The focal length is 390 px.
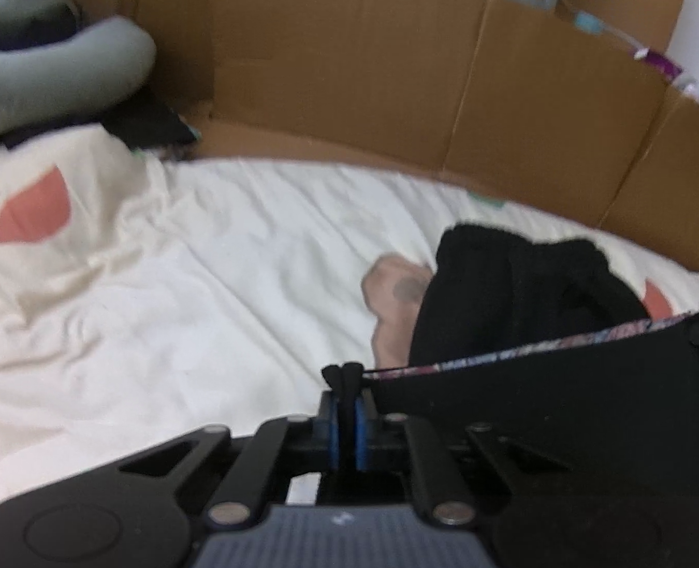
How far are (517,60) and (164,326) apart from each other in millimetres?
391

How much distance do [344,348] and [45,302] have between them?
0.200 m

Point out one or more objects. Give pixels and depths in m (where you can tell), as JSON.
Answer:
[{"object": "white bedsheet", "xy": [242, 235], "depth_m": 0.261}, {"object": "cardboard wall", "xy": [396, 74], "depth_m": 0.353}, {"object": "black garment", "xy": [578, 411]}, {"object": "patterned hem", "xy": [527, 352]}, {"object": "grey neck pillow", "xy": [35, 74]}]

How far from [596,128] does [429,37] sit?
20.2cm

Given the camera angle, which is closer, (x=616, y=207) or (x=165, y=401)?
(x=165, y=401)

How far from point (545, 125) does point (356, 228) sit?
251 mm

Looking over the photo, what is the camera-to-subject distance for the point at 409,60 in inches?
13.33

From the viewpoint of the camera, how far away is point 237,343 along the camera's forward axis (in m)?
0.205

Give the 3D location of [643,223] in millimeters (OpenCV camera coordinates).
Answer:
(374, -84, 369)

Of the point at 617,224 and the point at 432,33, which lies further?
the point at 617,224

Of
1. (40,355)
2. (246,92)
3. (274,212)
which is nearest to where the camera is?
(40,355)

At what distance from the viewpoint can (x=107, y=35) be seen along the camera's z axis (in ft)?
0.850

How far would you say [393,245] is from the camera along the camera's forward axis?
0.917 feet

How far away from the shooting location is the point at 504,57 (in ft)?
1.010

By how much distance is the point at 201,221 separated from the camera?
264mm

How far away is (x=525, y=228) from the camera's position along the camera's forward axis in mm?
338

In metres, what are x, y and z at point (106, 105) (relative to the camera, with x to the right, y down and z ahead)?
(-0.232, -0.177, 0.278)

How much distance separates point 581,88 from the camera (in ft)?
0.978
